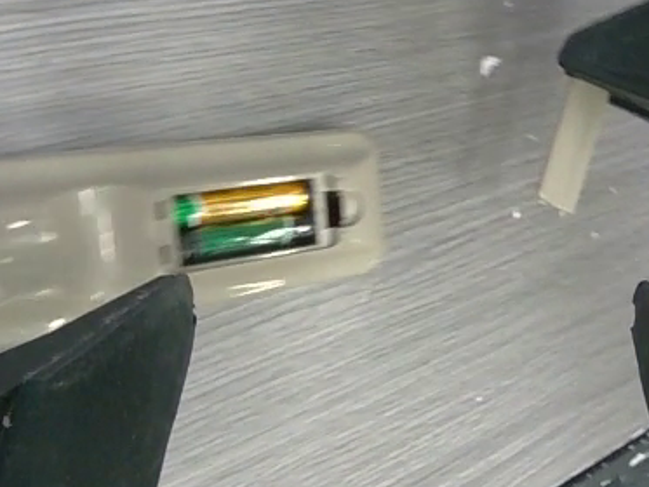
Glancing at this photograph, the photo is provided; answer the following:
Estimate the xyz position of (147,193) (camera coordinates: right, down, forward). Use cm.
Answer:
(-4.8, -1.4, 21.7)

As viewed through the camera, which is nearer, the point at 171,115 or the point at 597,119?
the point at 171,115

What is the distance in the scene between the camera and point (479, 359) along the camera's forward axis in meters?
0.307

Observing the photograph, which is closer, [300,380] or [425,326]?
[300,380]

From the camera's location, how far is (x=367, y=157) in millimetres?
252

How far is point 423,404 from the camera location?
29.6cm

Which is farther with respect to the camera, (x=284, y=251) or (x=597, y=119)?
(x=597, y=119)

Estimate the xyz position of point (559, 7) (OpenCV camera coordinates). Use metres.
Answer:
(0.101, -0.102, 0.310)

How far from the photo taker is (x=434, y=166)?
0.287 metres

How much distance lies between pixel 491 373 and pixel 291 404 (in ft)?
0.300

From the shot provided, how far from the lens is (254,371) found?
10.28 inches

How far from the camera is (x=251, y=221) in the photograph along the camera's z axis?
0.763 feet

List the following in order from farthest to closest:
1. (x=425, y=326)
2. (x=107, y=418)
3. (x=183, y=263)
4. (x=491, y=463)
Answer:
(x=491, y=463) → (x=425, y=326) → (x=183, y=263) → (x=107, y=418)

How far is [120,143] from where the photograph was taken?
0.764 ft

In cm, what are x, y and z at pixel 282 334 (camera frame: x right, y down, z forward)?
(-1.3, 3.1, 26.4)

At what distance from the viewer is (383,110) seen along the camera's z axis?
27.4 cm

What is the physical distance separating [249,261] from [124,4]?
0.085 meters

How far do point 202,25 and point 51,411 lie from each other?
16.7 cm

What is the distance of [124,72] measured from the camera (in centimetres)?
23.1

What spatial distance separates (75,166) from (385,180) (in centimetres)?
11.1

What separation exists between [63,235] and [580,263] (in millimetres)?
221

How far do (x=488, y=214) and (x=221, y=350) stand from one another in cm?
12.0

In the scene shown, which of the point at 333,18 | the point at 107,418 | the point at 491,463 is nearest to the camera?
the point at 107,418
